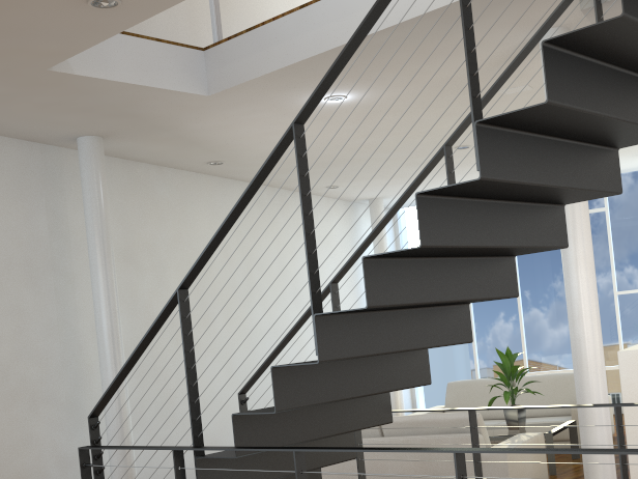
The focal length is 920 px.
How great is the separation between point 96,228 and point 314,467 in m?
2.27

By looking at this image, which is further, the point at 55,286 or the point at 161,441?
the point at 161,441

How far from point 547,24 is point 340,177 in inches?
173

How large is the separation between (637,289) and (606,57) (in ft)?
22.0

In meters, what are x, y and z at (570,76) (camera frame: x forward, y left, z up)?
(2.63, -0.72, 0.47)

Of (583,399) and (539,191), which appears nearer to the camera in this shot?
(539,191)

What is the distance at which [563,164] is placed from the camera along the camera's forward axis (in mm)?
3038

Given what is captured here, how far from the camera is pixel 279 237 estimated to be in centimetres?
800

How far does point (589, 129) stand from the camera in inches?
115

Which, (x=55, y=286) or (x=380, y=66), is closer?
(x=380, y=66)

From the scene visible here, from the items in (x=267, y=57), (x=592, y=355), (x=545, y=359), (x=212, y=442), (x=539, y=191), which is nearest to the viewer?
(x=539, y=191)

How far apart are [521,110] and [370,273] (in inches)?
29.6

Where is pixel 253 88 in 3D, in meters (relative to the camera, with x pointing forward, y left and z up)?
(4.92, 0.34, 0.78)

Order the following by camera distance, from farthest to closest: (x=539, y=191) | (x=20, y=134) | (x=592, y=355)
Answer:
(x=20, y=134), (x=592, y=355), (x=539, y=191)

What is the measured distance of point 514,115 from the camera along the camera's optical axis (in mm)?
2645

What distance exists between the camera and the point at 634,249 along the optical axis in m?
9.01

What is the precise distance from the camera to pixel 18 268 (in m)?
5.41

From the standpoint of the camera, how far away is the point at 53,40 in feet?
13.0

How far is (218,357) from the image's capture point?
696 cm

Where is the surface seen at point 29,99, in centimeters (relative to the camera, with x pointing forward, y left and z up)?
(478, 142, 69)

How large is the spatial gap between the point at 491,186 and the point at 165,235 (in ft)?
13.6

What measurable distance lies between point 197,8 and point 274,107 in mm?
2417

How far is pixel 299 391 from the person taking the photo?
11.1 ft
